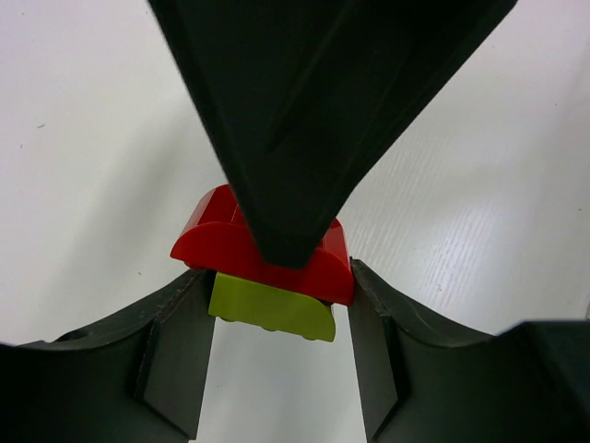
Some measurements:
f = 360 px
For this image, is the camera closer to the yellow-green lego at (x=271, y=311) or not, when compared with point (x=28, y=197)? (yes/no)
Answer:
yes
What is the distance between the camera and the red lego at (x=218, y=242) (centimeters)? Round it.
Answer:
Roughly 12 cm.
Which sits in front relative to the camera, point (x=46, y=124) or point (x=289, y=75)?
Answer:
It looks like point (x=289, y=75) is nearer.
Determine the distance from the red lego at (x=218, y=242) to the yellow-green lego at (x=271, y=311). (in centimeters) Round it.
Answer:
I get 3 cm.
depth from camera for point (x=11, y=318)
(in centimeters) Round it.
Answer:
It's 28 cm away.
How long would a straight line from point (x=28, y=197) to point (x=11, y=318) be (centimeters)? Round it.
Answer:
Roughly 10 cm.
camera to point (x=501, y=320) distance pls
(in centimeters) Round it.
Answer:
About 30 cm from the camera.
